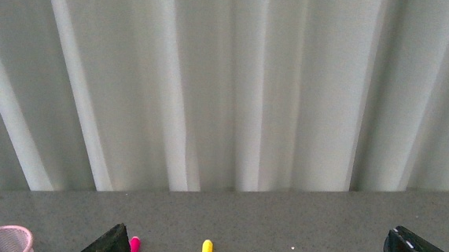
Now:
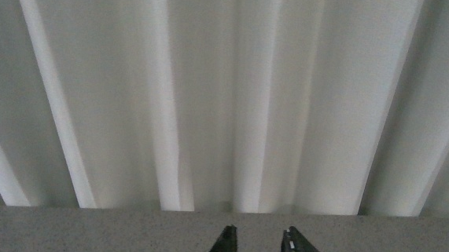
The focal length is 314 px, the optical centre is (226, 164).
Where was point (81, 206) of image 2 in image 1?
[98, 190]
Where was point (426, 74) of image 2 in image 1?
[399, 58]
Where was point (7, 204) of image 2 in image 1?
[32, 189]
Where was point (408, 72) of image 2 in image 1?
[384, 58]
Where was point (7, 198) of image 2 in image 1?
[33, 184]
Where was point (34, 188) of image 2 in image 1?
[57, 173]
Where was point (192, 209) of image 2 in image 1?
[198, 189]
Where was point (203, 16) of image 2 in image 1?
[204, 15]
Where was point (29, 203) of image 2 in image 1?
[52, 188]
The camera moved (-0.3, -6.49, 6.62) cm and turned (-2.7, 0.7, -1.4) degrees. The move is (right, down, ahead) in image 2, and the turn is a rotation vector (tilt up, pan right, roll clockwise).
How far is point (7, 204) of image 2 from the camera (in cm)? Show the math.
Match in image 1: (32, 189)
Lens distortion: small
Corrected for the turn = (32, 189) rotated by (2.7, -0.7, 1.4) degrees = (27, 169)
Parallax in y = 169 - 204 = -35 px
Pixels from centre = 169 - 164 = 5 px
Depth = (focal length × move down - pixels from centre × move ahead) / parallax = (314 × (-6.49) - 5 × 6.62) / (-35) = (-2037.86 - 33.1) / (-35) = -2070.96 / (-35) = 59.2 cm
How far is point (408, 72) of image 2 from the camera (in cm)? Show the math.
Match in image 1: (384, 58)
Lens distortion: small
Corrected for the turn = (384, 58) rotated by (2.7, -0.7, 1.4) degrees = (385, 46)
Parallax in y = 46 - 72 = -26 px
Pixels from centre = 46 - 164 = -118 px
Depth = (focal length × move down - pixels from centre × move ahead) / parallax = (314 × (-6.49) - (-118) × 6.62) / (-26) = (-2037.86 - (-781.16)) / (-26) = -1256.7 / (-26) = 48.3 cm
